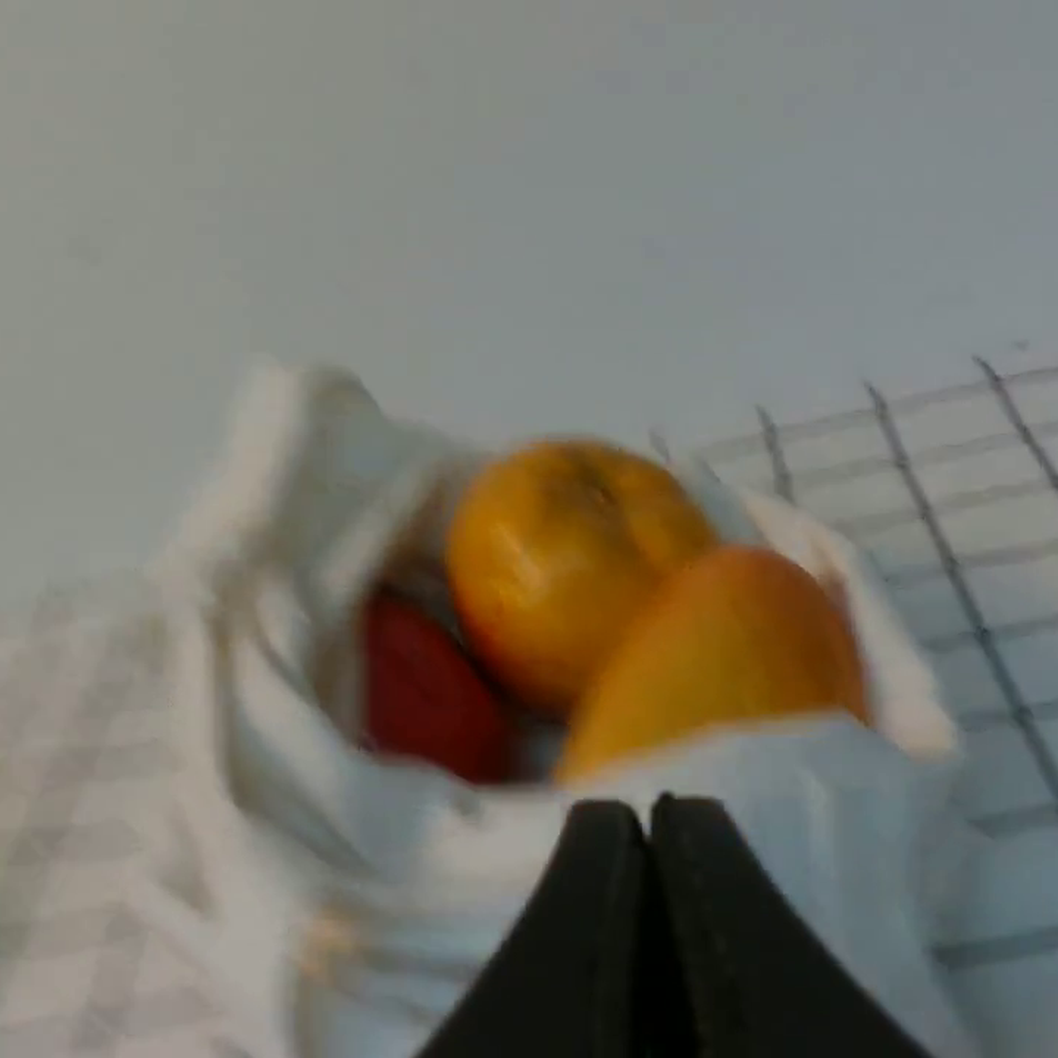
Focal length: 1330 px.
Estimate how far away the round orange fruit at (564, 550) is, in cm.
39.0
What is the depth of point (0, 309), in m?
0.535
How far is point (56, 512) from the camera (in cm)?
58.7
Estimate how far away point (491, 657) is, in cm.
37.7
